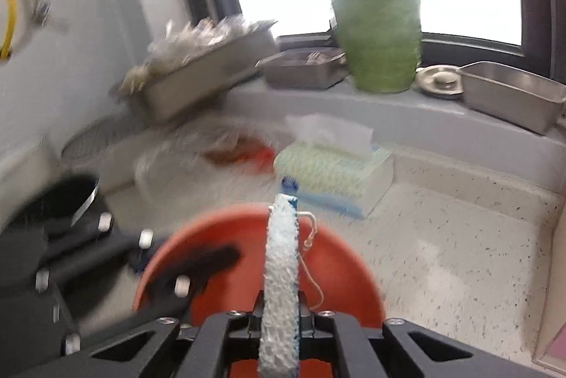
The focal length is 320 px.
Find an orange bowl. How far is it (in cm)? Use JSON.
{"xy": [335, 271], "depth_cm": 18.2}
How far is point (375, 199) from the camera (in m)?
0.37
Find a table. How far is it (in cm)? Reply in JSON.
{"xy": [471, 246], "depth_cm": 29.9}
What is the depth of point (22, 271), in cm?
12.1
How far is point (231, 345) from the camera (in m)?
0.09
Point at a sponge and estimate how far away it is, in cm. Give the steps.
Position in the image: (280, 280)
Endpoints: (263, 288), (298, 290)
Apparent size = √((298 − 263)² + (290 − 288)²) = 35 px
Real size ≈ 1.1 cm
Depth = focal length × real size ÷ apparent size = 320 × 1.1 ÷ 35 = 10.1 cm
